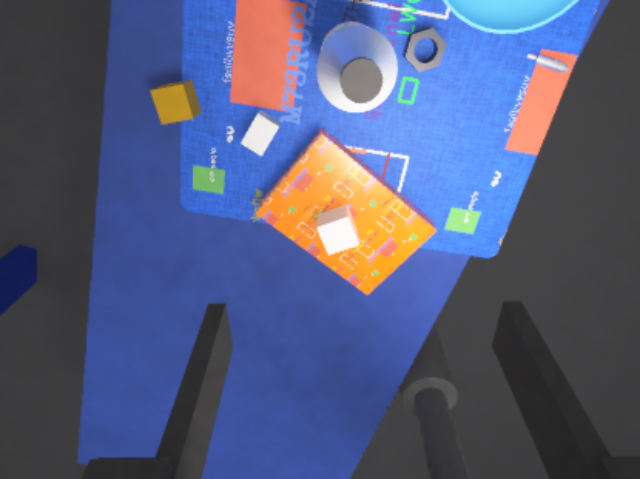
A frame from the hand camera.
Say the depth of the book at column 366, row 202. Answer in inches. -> 21.3 in
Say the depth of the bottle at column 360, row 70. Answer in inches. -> 12.3 in
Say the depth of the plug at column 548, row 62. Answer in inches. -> 19.2 in
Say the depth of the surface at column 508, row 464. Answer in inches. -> 81.7 in
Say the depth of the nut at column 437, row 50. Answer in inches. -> 18.8 in
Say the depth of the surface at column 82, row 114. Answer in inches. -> 54.0 in
